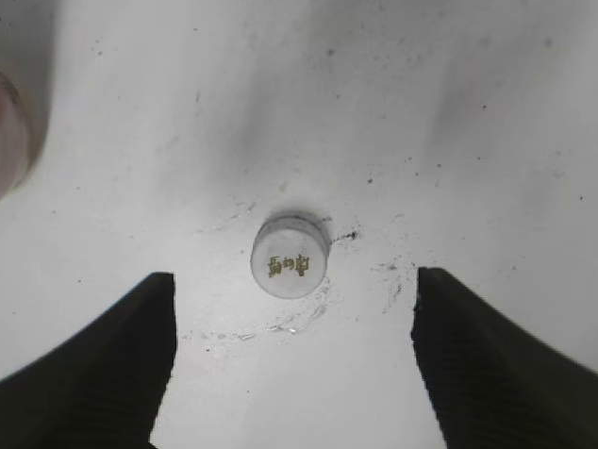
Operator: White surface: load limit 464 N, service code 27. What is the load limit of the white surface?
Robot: The load limit of the white surface is 464 N.
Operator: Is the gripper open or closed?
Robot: It is open.
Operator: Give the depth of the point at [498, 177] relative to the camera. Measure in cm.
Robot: 16.7 cm
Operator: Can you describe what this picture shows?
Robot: A small, round, pale object with gold-coloured markings on top sits on a scuffed white surface between two dark gripper fingers, with part of a pinkish rounded object at the left edge.
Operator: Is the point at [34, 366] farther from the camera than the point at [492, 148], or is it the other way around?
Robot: the point at [492, 148]
